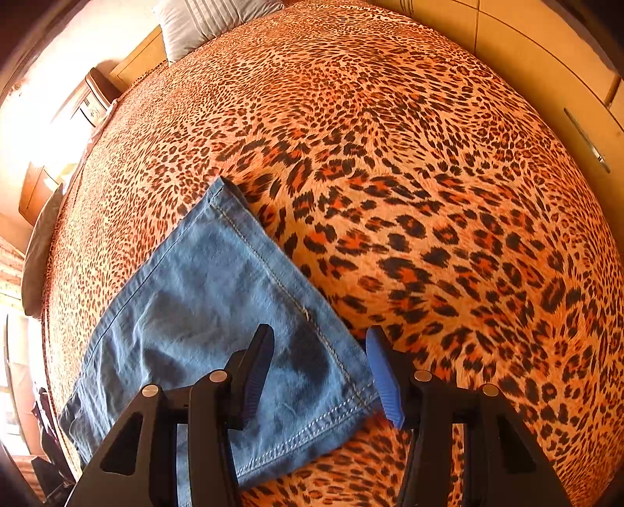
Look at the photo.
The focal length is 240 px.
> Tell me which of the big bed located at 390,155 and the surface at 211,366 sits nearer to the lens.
the surface at 211,366
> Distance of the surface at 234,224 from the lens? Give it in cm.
16.8 centimeters
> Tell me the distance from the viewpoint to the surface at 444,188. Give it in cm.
14.8 centimeters
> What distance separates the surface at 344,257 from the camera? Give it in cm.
15.2 centimeters
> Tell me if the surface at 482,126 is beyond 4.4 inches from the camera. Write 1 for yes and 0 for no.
1
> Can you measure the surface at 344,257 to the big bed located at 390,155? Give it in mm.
90 millimeters
